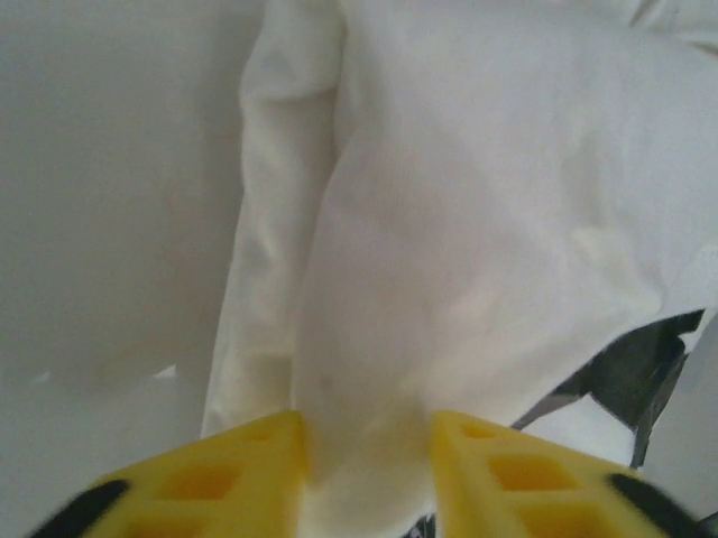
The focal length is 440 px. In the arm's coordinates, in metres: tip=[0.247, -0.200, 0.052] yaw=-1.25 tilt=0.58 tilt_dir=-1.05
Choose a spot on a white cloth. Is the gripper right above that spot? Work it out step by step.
White cloth: at (482, 185)
Going straight down, the gripper lands at: (354, 419)
Offset right in the picture ~ 0.044 m
Offset up in the picture ~ 0.047 m
Picture right, in the arm's axes = (cos(yaw), sin(yaw)) = (cos(-1.25), sin(-1.25)) = (0.315, -0.949)
Picture up, in the arm's axes = (-sin(yaw), cos(yaw)) = (0.949, 0.315)
Move = offset right * picture right + offset up * picture up = 0.044 * (0.315, -0.949) + 0.047 * (0.949, 0.315) = (0.058, -0.027) m
Target = tip + move = (0.247, -0.200) + (0.058, -0.027) = (0.305, -0.227) m
Length of the move = sqrt(0.058**2 + (-0.027)**2) = 0.064 m
Lined up (within 0.02 m)? 0.064 >= 0.02, so no
